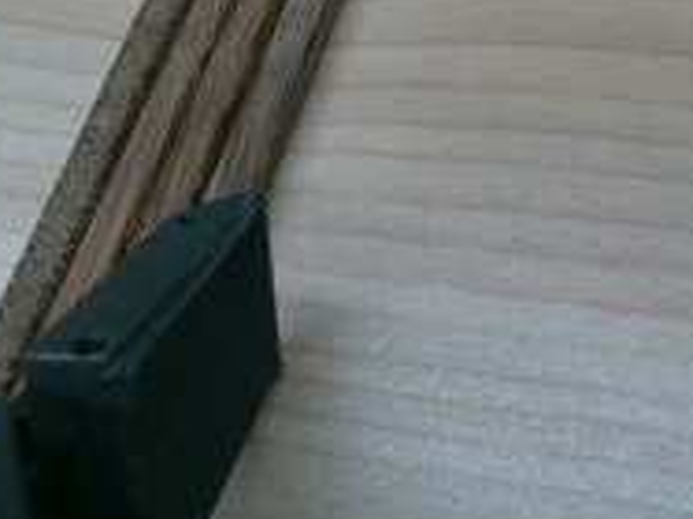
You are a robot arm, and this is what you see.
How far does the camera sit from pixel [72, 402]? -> Around 6.7 centimeters
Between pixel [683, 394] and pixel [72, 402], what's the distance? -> Around 7.0 centimeters
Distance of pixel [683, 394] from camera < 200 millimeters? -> Yep
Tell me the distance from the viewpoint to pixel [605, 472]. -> Around 9.5 centimeters
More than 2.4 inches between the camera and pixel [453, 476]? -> Yep
